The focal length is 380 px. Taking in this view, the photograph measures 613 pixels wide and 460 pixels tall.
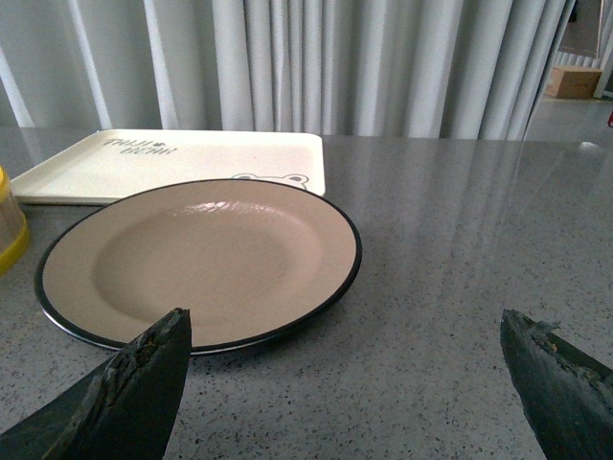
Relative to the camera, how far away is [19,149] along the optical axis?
0.624 m

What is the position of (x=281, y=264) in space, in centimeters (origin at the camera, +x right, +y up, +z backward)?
(-2.1, -2.4, -31.4)

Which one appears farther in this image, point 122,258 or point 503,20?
point 503,20

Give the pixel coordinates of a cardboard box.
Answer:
(575, 80)

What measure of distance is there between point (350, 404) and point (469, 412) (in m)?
0.069

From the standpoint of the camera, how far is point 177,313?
93mm

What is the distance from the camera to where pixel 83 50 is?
629 millimetres

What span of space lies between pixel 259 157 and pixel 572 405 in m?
0.546

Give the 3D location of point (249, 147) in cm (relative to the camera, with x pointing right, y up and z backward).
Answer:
(-9.5, 14.5, -63.0)

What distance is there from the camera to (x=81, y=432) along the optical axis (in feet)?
0.197

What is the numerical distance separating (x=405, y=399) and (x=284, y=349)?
8.2cm

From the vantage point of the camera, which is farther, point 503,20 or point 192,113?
point 192,113

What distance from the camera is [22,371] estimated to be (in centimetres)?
23.8

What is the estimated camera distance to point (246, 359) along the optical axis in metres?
0.248

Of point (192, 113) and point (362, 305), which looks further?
point (192, 113)

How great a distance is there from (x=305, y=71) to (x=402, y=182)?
0.913 feet

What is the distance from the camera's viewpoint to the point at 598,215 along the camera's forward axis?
0.438m

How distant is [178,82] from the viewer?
2.167 feet
